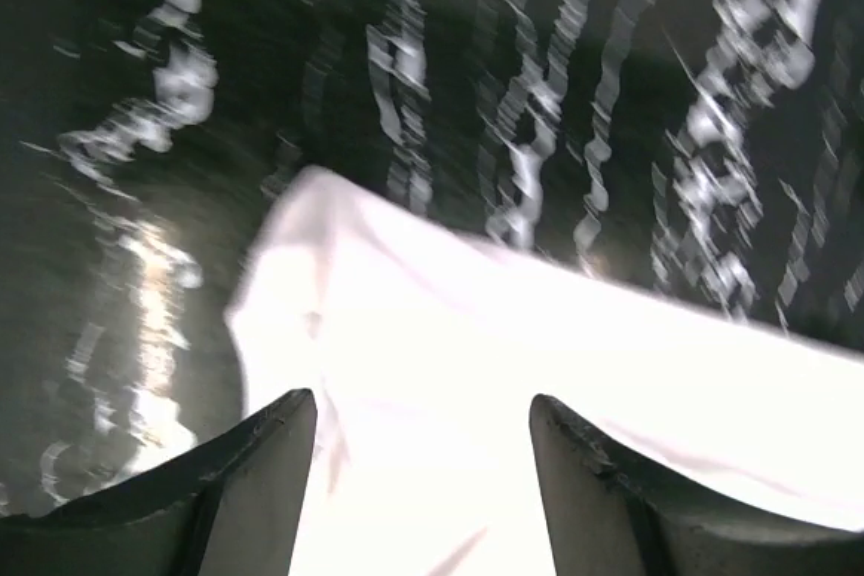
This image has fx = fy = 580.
Quick check: fingertips to the white fabric near column 422, row 333, along the approach axis, how far?
9.8 cm.
What lateral offset do the fingertips have to make up to be aligned with the white fabric near column 422, row 333?
0.2 cm to the left.
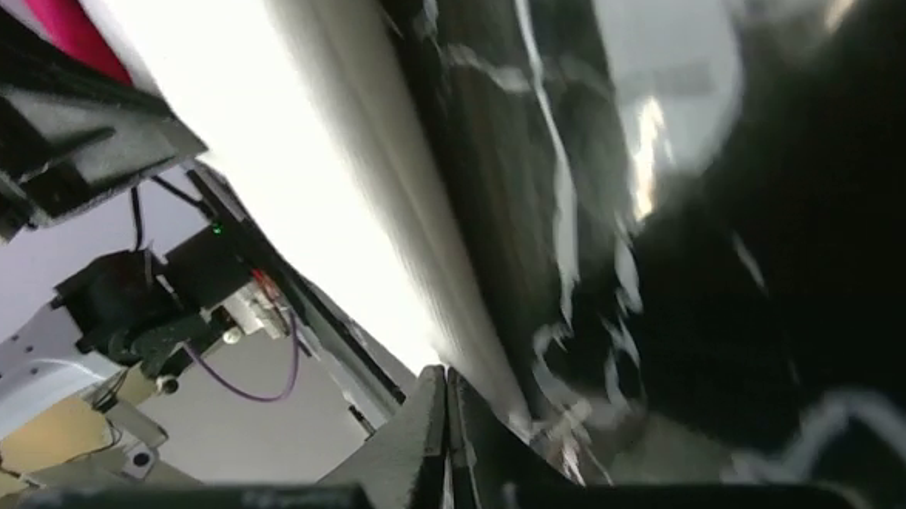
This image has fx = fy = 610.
What lateral offset do the fingertips have to make up to be aligned with the white fabric near column 295, row 57?
2.1 cm to the left.
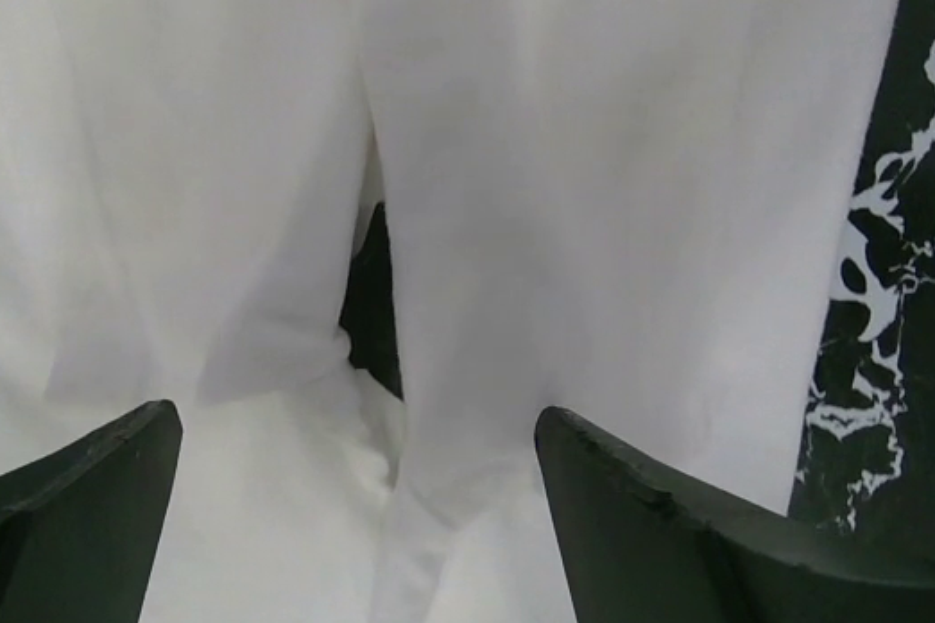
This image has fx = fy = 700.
What lateral offset do the fingertips have to make up to be aligned with the white fabric near column 617, row 95?
6.0 cm to the right.
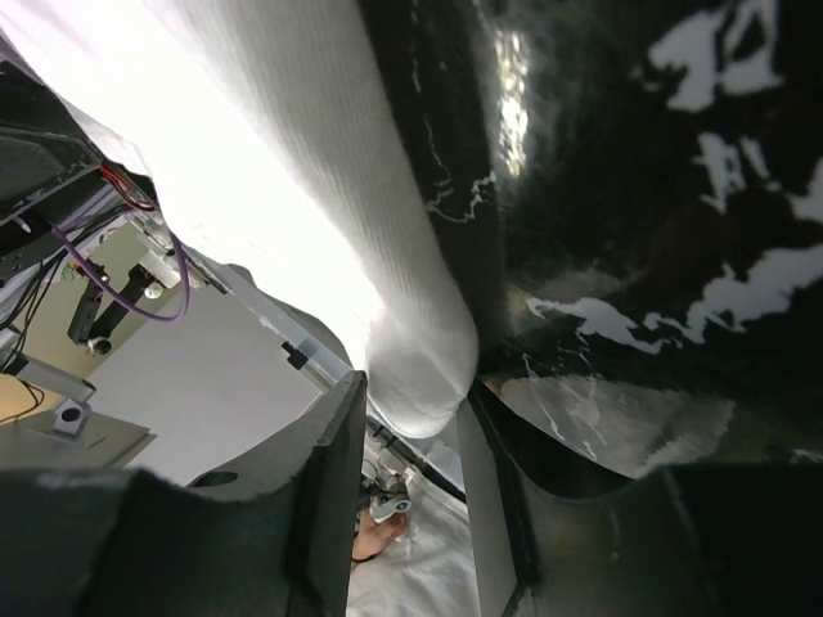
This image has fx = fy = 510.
What lateral offset do the fingertips have to make up to be aligned with the white fabric near column 250, row 106?
1.8 cm to the left.
